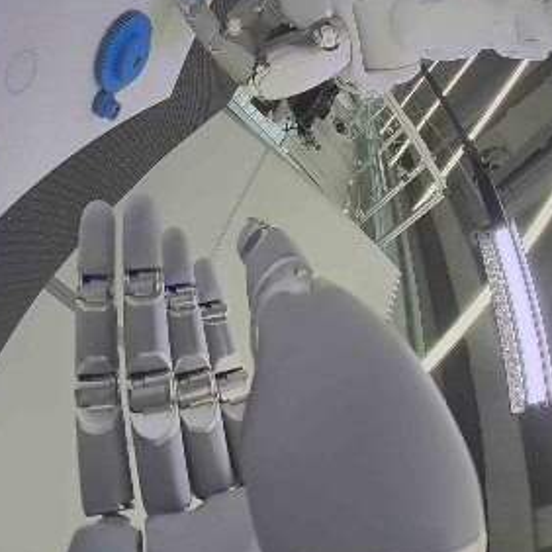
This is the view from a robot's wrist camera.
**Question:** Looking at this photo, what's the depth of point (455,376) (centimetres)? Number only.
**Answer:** 168.2

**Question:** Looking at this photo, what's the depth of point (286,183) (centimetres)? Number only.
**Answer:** 108.2

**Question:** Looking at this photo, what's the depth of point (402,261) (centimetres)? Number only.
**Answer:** 231.0

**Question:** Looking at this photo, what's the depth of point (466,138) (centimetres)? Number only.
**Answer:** 56.0

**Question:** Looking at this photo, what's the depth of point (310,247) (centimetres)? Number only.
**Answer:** 110.3

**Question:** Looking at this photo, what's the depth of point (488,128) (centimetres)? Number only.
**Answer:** 235.8

